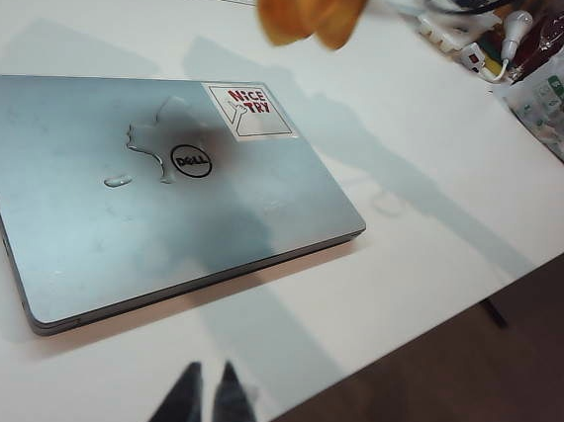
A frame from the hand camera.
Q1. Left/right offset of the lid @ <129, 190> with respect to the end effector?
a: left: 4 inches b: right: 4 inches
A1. a

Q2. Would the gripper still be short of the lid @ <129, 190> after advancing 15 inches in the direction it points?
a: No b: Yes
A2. a

